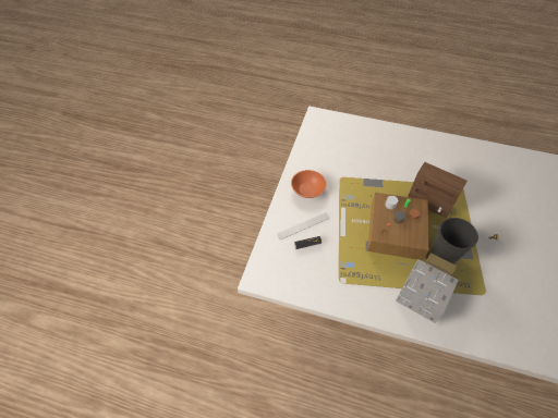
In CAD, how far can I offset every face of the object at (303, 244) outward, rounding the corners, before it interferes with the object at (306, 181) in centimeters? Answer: 12 centimeters
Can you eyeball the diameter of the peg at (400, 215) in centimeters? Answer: 3 centimeters
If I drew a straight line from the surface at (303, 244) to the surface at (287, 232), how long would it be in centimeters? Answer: 6 centimeters
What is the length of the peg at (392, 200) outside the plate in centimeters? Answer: 2 centimeters
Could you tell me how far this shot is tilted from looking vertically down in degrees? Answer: 36 degrees
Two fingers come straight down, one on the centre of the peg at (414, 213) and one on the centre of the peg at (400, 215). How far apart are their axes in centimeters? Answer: 5 centimeters
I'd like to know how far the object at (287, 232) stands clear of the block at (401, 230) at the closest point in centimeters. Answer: 11 centimeters
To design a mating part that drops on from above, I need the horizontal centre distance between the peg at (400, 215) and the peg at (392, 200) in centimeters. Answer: 5 centimeters
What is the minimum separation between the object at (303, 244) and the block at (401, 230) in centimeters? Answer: 12 centimeters
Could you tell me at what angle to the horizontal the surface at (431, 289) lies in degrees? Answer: 0 degrees
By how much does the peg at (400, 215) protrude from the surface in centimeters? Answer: 2 centimeters
